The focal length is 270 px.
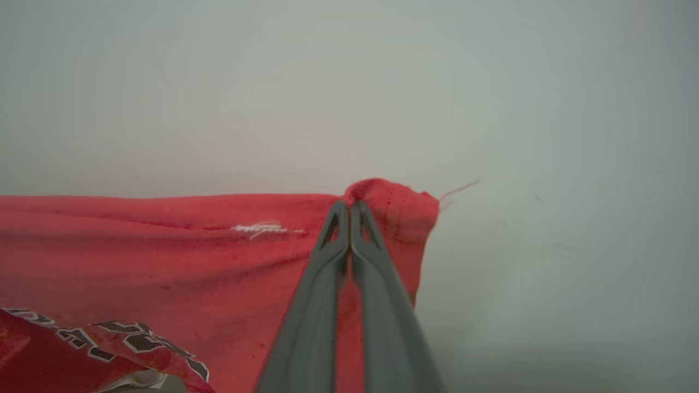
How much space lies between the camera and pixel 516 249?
22.7 cm

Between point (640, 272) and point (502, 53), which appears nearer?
point (502, 53)

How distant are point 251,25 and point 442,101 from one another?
0.430ft

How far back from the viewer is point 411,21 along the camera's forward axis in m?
0.157

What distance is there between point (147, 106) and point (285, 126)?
104mm

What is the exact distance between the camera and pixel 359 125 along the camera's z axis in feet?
0.615

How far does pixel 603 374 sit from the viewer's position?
30.8 cm

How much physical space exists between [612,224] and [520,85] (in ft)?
0.483

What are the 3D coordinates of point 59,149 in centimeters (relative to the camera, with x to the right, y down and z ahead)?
(-24.5, -3.8, 21.5)

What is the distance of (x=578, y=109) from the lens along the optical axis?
171 millimetres

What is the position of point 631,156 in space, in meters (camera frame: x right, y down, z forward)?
(0.204, -0.027, 0.182)

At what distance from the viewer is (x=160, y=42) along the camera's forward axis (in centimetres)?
17.2

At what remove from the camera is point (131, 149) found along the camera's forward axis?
21.0cm

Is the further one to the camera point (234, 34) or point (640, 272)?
point (640, 272)

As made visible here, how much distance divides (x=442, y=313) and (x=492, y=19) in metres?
0.253

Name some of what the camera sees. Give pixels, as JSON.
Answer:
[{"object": "loose thread", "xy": [459, 190]}, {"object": "garment", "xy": [164, 245]}]

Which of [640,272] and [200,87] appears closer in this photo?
[200,87]

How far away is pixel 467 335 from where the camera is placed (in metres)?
0.284
